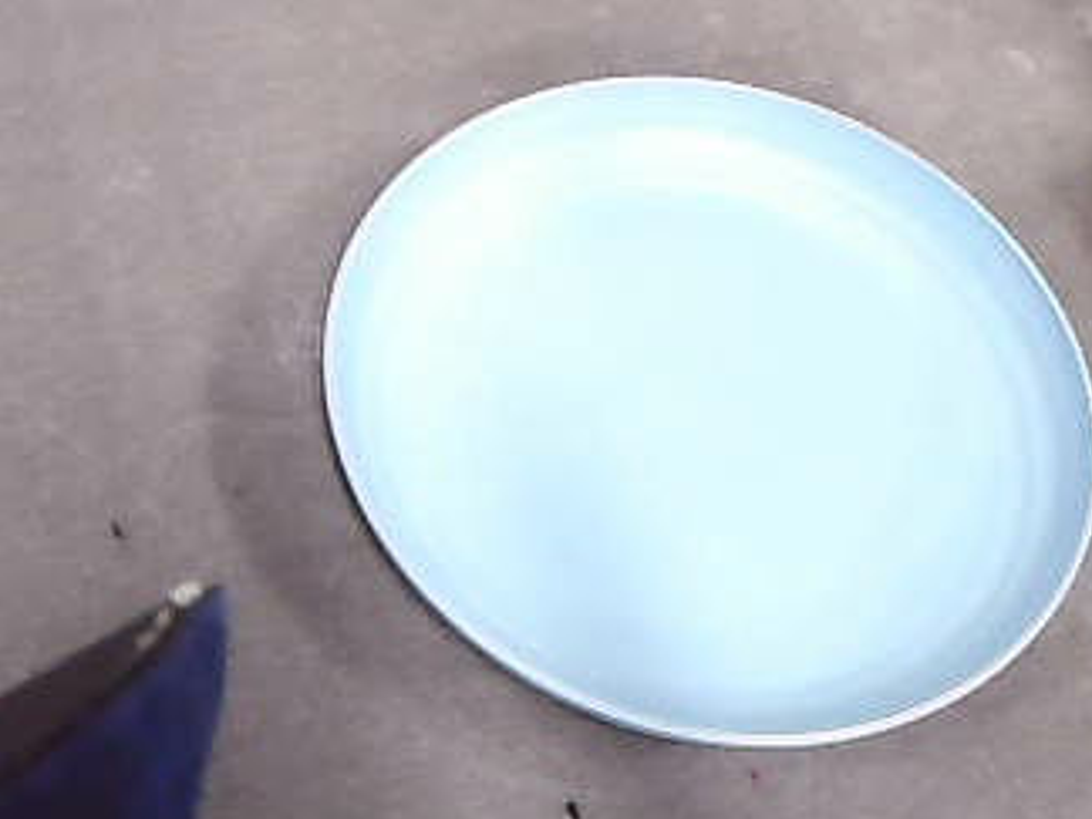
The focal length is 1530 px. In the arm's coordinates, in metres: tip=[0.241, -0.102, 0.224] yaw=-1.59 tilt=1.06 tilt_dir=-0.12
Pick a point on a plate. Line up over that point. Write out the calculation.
Plate: at (712, 396)
Where the gripper would land: below the image
Offset right in the image ≈ 0.046 m
Offset up in the image ≈ 0.184 m
Image right, in the arm's axes = (cos(yaw), sin(yaw)) = (cos(-1.59), sin(-1.59)) = (-0.019, -1.000)
Image up, in the arm's axes = (-sin(yaw), cos(yaw)) = (1.000, -0.019)
Move = offset right × image right + offset up × image up = 0.046 × (-0.019, -1.000) + 0.184 × (1.000, -0.019) = (0.183, -0.049) m
Goal = tip + move = (0.241, -0.102) + (0.183, -0.049) = (0.424, -0.151) m
Distance to move = √(0.183² + (-0.049)²) = 0.189 m
Already lined up (within 0.02 m)? 0.189 ≥ 0.02, so no
